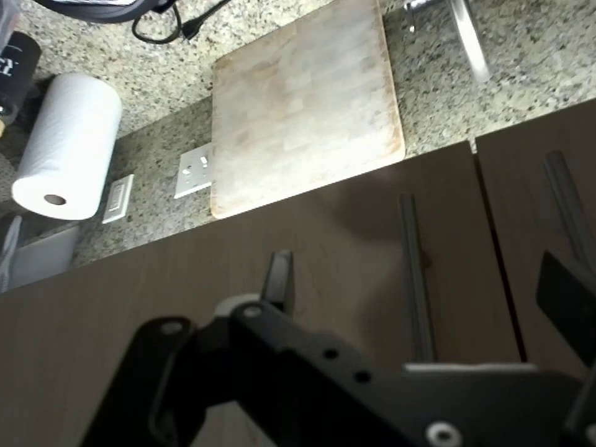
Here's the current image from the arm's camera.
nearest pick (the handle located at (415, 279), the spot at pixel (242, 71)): the handle located at (415, 279)
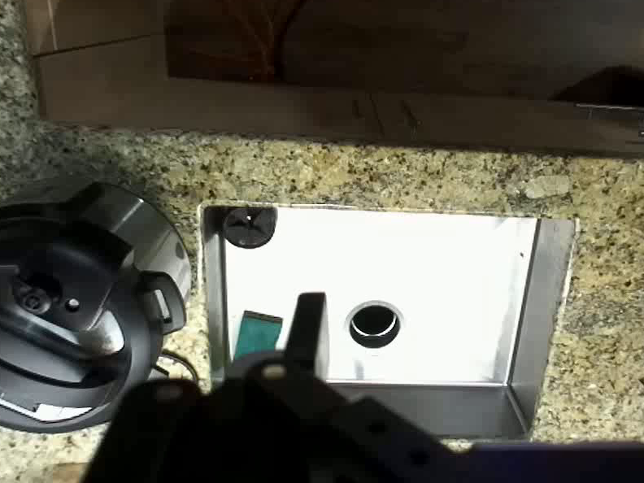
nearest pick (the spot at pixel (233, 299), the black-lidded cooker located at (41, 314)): the black-lidded cooker located at (41, 314)
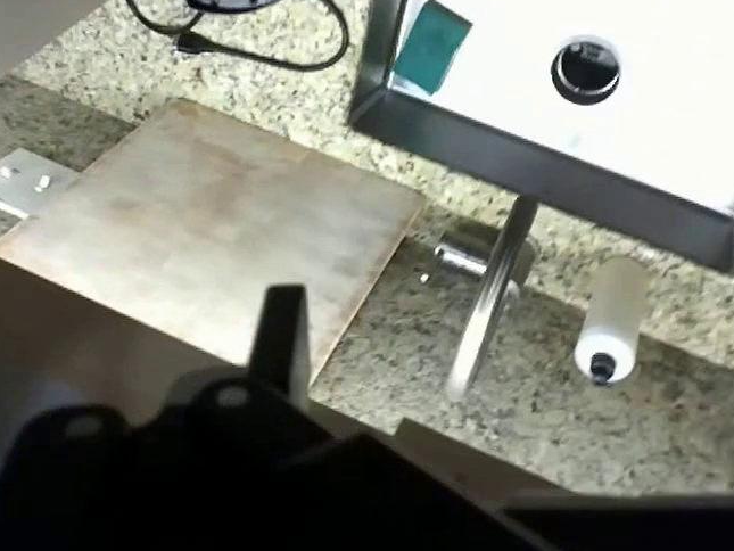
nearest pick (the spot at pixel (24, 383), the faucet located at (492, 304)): the spot at pixel (24, 383)
